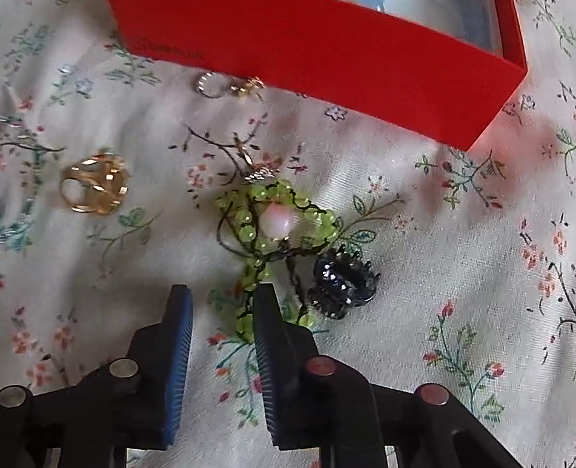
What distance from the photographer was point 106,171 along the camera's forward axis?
145 mm

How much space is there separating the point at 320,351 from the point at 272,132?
9.1 cm

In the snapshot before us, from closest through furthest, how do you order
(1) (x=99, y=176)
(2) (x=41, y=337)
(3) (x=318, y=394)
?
1. (3) (x=318, y=394)
2. (2) (x=41, y=337)
3. (1) (x=99, y=176)

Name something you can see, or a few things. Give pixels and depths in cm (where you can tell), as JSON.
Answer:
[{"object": "red box", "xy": [313, 41], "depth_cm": 13.1}, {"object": "floral bedspread", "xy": [538, 279], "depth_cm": 13.3}, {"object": "green bead bracelet", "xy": [272, 216]}]

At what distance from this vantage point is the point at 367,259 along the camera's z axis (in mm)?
139

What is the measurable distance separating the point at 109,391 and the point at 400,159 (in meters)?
0.137

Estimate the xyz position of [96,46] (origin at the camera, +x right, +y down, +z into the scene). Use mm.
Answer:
(-101, -101, 163)

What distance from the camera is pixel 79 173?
0.143 metres

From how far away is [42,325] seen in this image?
12.2 centimetres

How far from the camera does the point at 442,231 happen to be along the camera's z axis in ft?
0.463

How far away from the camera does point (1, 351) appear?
115 mm

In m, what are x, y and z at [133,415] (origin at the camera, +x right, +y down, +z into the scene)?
(-0.029, 0.037, 0.063)

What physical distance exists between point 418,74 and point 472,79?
2.2cm

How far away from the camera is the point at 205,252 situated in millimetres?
136

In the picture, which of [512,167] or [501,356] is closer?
[501,356]

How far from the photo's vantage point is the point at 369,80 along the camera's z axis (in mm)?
140

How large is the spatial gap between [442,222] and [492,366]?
0.203 feet

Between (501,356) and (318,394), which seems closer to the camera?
(318,394)
